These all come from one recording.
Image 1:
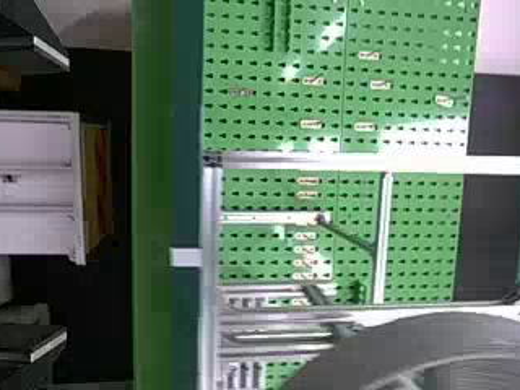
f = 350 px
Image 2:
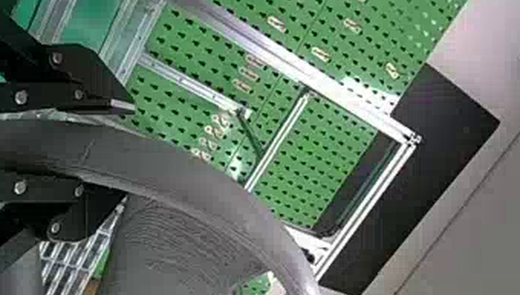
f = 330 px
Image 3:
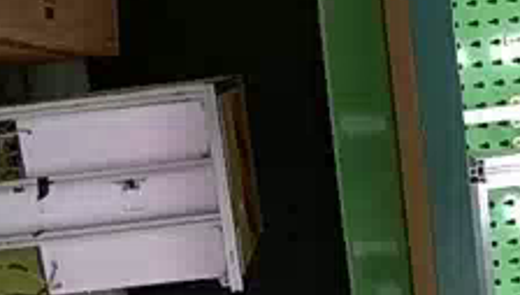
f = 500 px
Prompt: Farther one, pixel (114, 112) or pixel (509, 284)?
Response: pixel (509, 284)

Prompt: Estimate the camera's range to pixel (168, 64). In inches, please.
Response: 50.3 inches

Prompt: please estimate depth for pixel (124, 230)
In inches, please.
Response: 36.2 inches

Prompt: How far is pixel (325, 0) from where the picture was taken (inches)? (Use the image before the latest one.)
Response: 45.6 inches

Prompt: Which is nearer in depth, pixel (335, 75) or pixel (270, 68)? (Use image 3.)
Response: pixel (335, 75)

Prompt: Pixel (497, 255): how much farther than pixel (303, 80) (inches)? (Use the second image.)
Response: 48.8 inches

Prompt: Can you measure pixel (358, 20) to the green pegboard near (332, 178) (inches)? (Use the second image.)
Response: 25.6 inches

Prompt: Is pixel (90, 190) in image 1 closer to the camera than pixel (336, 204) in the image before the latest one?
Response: yes

